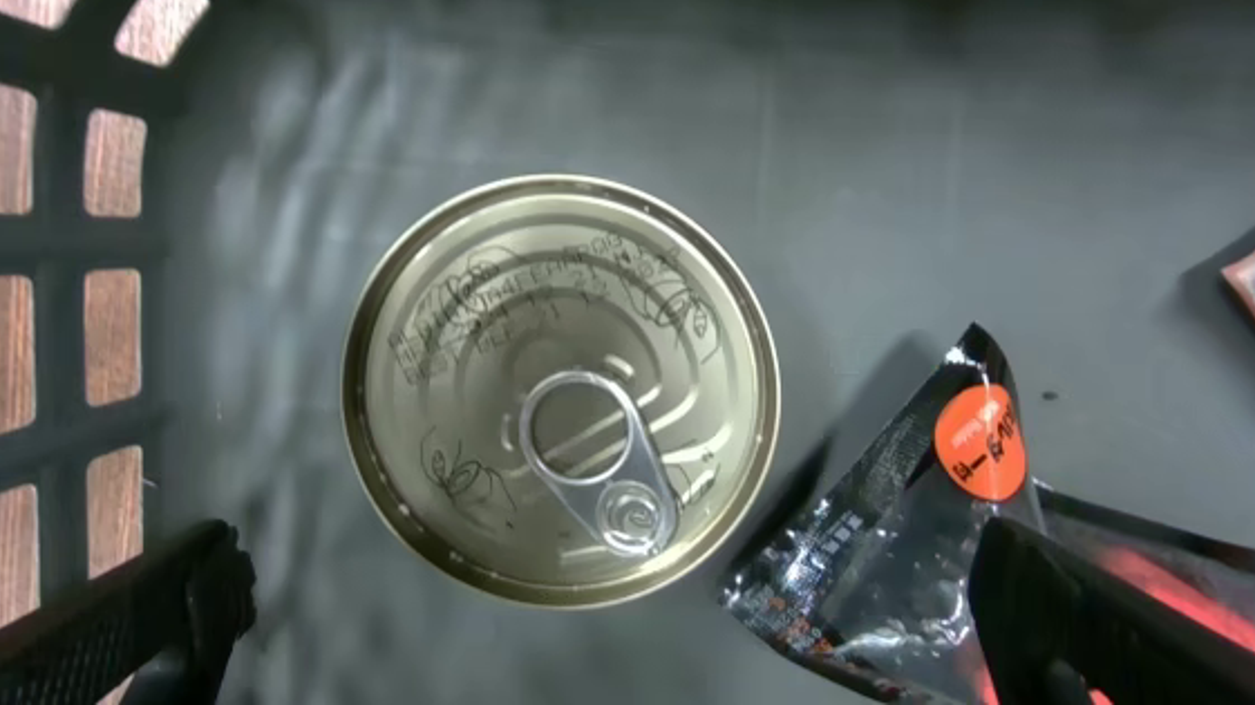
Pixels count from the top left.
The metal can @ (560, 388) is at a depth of 5.0 in.
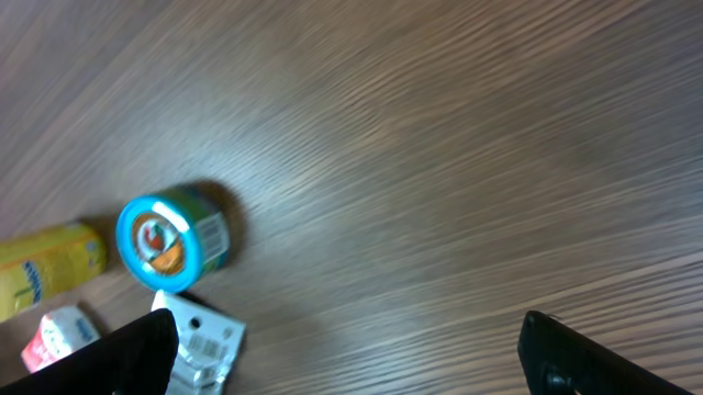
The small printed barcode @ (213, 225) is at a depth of 9.8 in.
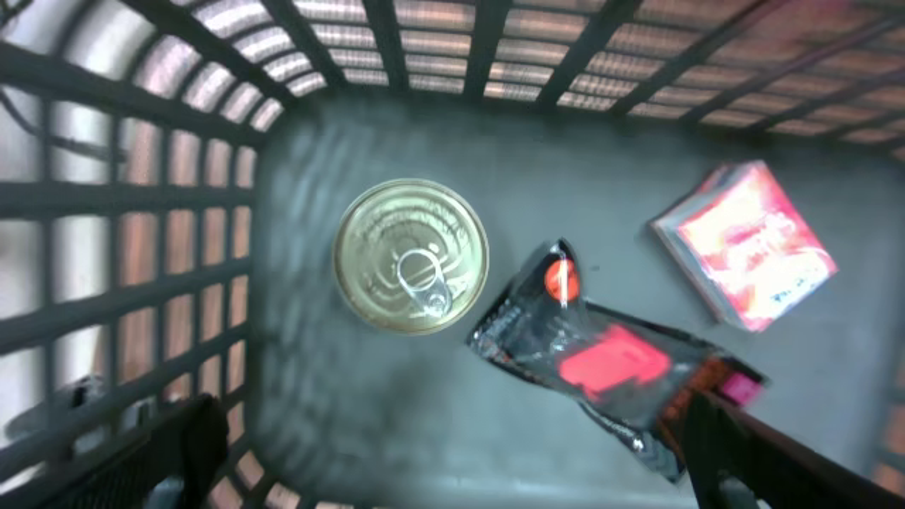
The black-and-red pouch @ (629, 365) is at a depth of 9.6 in.
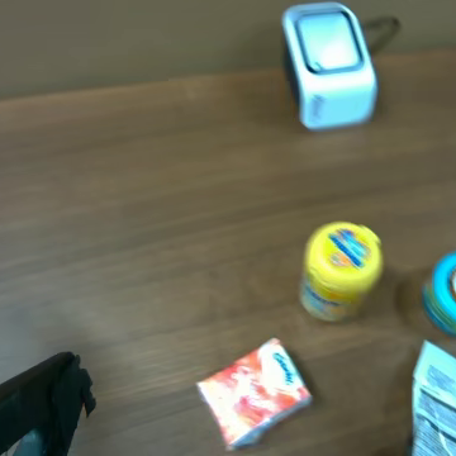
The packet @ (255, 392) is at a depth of 12.2 in.
